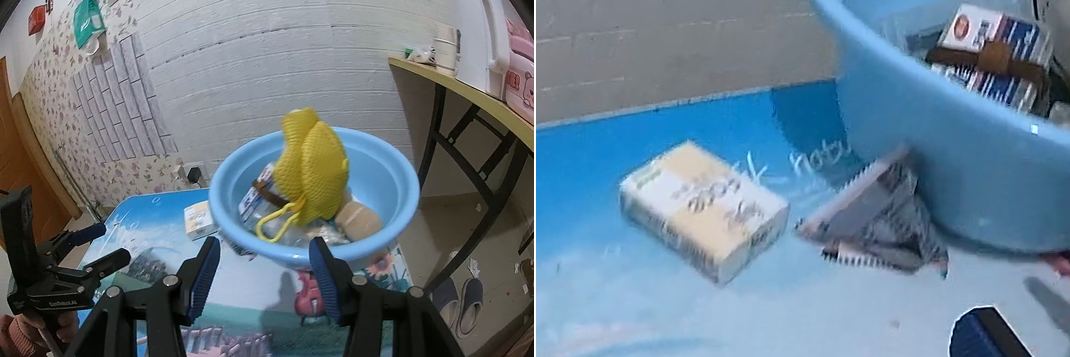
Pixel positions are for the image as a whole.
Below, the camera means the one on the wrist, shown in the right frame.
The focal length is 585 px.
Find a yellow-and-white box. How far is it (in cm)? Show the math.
Location: (705, 209)
Opposite edges: (646, 163), (762, 251)
Span in pixels = sqrt((762 - 646)^2 + (251 - 163)^2) = 146 px
Physical span: about 6.6 cm
Distance from the camera = focal length * physical span / span in pixels = 585 * 6.6 / 146 = 26.4 cm
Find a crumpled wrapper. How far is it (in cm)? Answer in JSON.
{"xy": [876, 224], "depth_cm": 25.0}
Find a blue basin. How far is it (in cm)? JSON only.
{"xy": [995, 166], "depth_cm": 21.9}
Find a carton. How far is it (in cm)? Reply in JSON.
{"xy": [985, 33], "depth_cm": 25.1}
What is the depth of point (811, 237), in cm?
26.9
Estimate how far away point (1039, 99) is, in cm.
23.7
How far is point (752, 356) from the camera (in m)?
0.216
